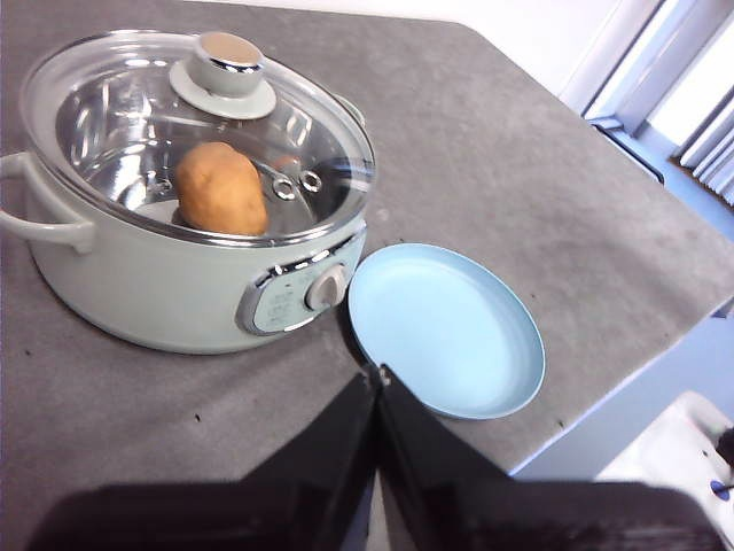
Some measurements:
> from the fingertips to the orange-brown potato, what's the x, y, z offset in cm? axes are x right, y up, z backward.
(-11.4, 9.6, -24.7)
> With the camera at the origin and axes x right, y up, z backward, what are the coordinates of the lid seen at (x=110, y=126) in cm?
(-20.2, 11.4, -40.0)
